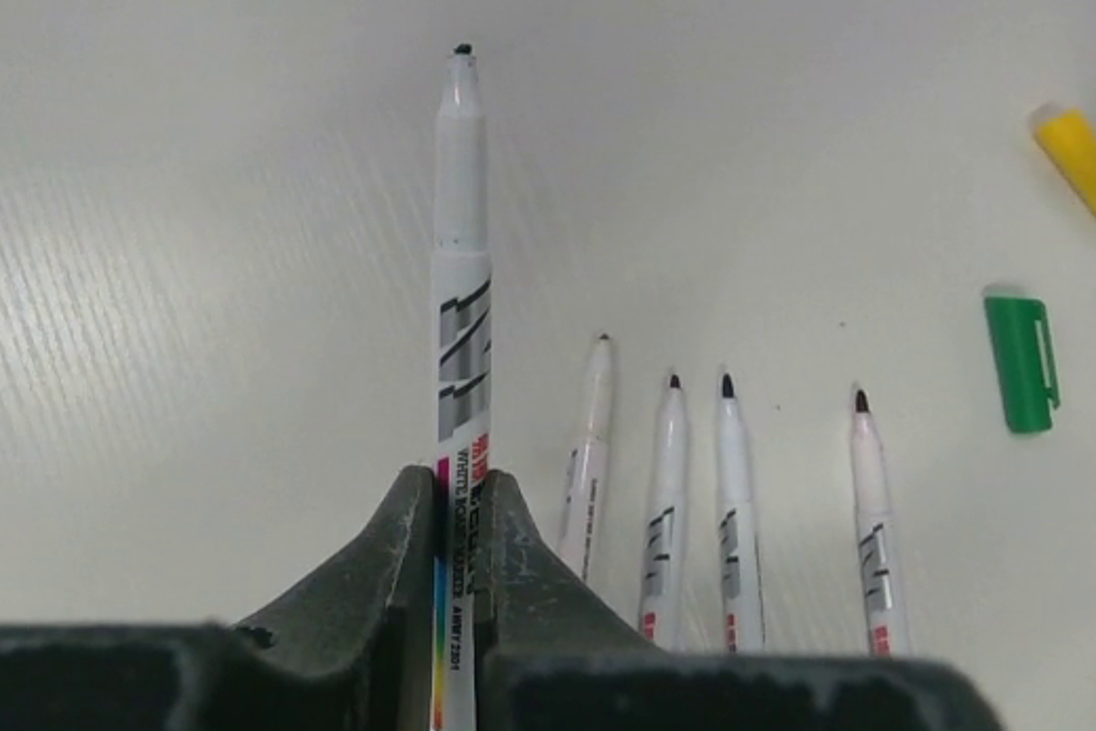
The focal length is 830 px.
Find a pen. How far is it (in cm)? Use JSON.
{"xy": [462, 266], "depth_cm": 13.0}
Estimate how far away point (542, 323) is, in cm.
23.5
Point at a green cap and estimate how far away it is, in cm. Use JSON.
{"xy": [1019, 323], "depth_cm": 24.1}
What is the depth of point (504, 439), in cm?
23.3
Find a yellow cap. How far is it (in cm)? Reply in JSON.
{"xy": [1065, 135], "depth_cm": 24.4}
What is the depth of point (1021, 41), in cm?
25.1
